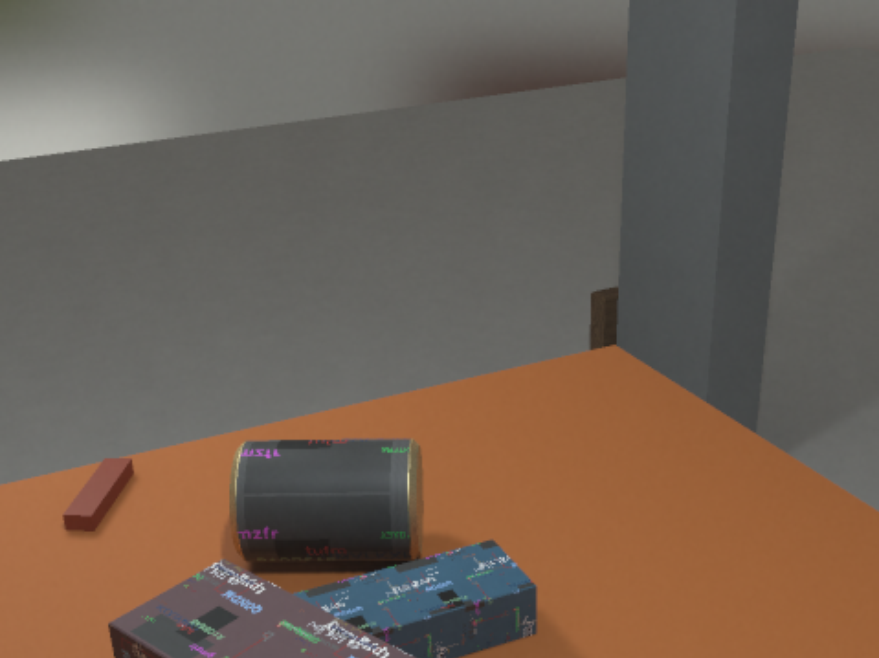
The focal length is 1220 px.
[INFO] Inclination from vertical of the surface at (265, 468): 62 degrees
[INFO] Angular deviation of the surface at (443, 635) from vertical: 0 degrees
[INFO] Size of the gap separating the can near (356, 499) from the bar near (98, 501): 10.4 centimetres
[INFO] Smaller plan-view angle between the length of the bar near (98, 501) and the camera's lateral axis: 83 degrees
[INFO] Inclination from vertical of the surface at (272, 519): 13 degrees
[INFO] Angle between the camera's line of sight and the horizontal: 22 degrees
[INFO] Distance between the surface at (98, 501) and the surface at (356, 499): 20.1 centimetres
